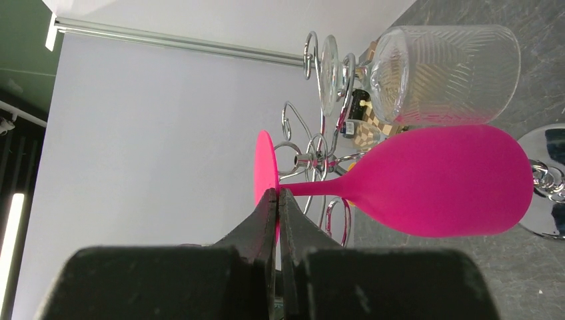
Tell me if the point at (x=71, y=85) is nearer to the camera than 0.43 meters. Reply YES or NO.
NO
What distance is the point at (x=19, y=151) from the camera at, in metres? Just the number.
2.243
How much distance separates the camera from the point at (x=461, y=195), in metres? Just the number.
0.170
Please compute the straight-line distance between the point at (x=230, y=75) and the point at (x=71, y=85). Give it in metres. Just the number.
0.472
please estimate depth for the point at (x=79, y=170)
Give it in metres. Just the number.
0.824
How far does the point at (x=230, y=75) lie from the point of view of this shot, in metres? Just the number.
0.944
